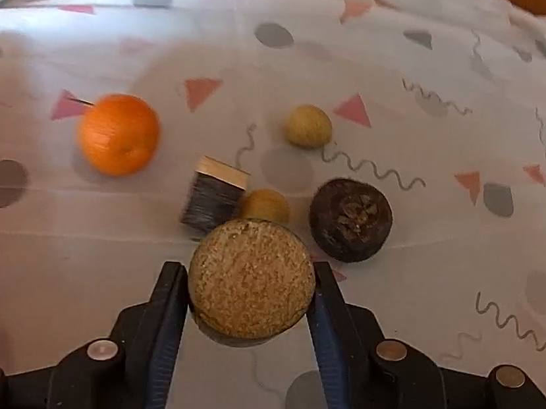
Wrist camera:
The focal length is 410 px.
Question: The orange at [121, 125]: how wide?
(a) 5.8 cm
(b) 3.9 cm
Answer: b

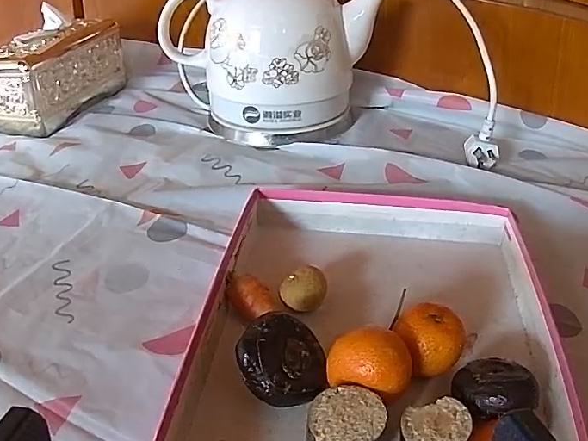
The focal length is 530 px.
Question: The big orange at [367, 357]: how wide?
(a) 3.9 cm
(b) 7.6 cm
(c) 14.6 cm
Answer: a

